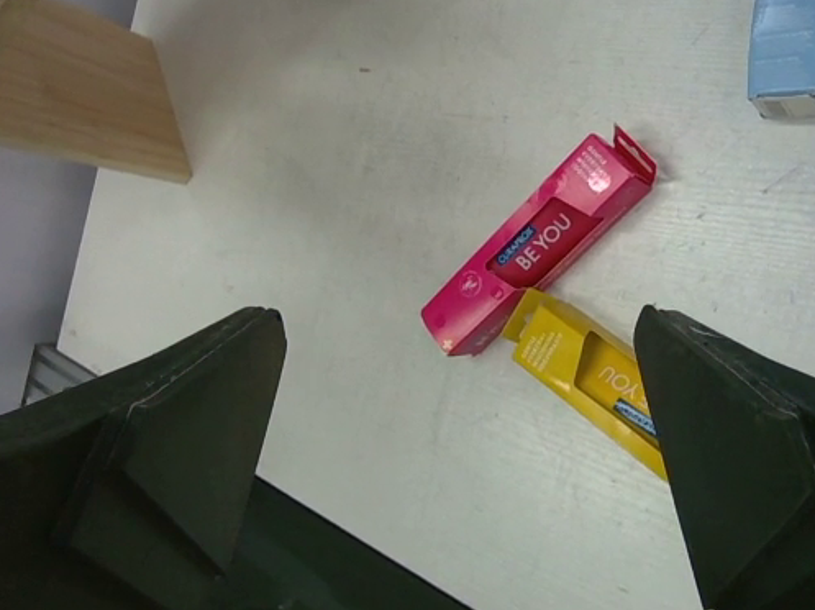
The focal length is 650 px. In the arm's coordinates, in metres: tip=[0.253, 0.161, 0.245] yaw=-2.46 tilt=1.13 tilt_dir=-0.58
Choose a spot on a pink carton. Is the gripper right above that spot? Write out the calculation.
Pink carton: at (601, 181)
Where the gripper would land: (700, 328)
Gap right in the picture: about -0.043 m
Gap up in the picture: about 0.082 m
Picture right, in the arm's axes = (cos(yaw), sin(yaw)) = (cos(-2.46), sin(-2.46)) = (-0.777, -0.630)
Picture up, in the arm's axes = (-sin(yaw), cos(yaw)) = (0.630, -0.777)
Move = gap right * picture right + gap up * picture up = -0.043 * (-0.777, -0.630) + 0.082 * (0.630, -0.777) = (0.085, -0.037) m
Target = tip + move = (0.253, 0.161) + (0.085, -0.037) = (0.338, 0.124) m
Distance to move = sqrt(0.085^2 + (-0.037)^2) = 0.093 m
Lined up (within 0.02 m)? 0.093 >= 0.02, so no
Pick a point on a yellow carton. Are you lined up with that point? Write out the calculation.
Yellow carton: at (589, 366)
Where the gripper would land: (700, 328)
Gap right in the picture: about -0.057 m
Gap up in the picture: about -0.021 m
Picture right, in the arm's axes = (cos(yaw), sin(yaw)) = (cos(-2.46), sin(-2.46)) = (-0.777, -0.630)
Picture up, in the arm's axes = (-sin(yaw), cos(yaw)) = (0.630, -0.777)
Move = gap right * picture right + gap up * picture up = -0.057 * (-0.777, -0.630) + (-0.021) * (0.630, -0.777) = (0.031, 0.052) m
Target = tip + move = (0.253, 0.161) + (0.031, 0.052) = (0.284, 0.213) m
Distance to move = sqrt(0.031^2 + 0.052^2) = 0.061 m
Lined up (within 0.02 m)? 0.061 >= 0.02, so no
